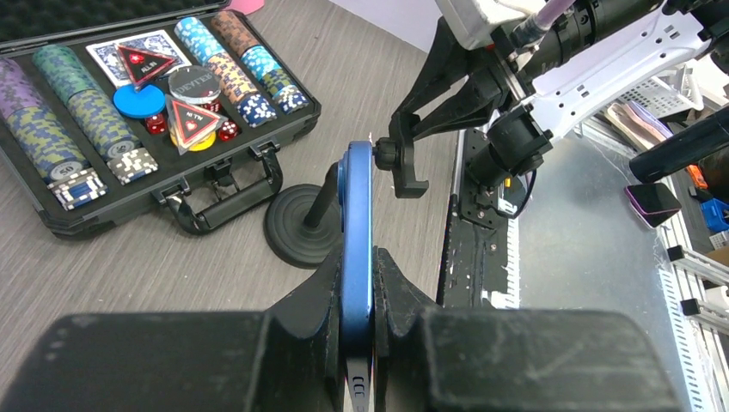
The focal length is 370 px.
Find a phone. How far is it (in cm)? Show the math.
Location: (654, 202)
Opposite edges: (640, 185), (667, 219)
Size in pixels = √((667 - 640)² + (219 - 185)²) = 43 px
Real size ≈ 8.8 cm
Distance = focal length · real size / size in pixels = 370 · 8.8 / 43 = 75.7 cm
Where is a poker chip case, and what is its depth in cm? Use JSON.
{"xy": [74, 25], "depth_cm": 42.8}
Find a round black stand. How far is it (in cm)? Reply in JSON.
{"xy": [302, 222], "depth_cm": 47.7}
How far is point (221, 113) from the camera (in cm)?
46.3
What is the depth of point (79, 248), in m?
0.38
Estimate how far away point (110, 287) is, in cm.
37.3
